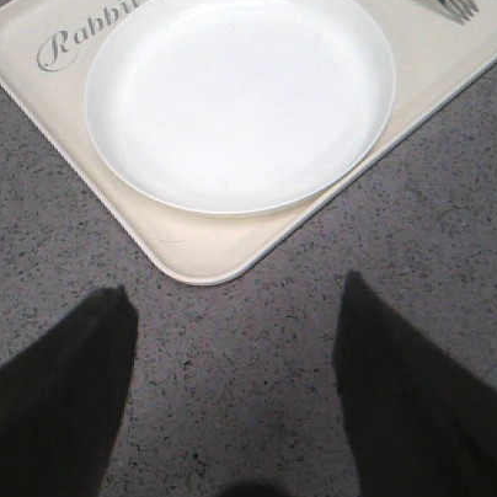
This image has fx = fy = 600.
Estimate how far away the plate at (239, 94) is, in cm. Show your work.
Actual span ~ 18.3 cm
Edge pixels: (85, 93), (394, 93)
Span in pixels = 394 - 85 = 309 px
Distance from the camera = focal length * actual span / span in pixels = 600 * 18.3 / 309 = 35.5 cm
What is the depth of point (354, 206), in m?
0.328
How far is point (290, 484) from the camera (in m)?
0.262
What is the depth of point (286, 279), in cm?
31.0
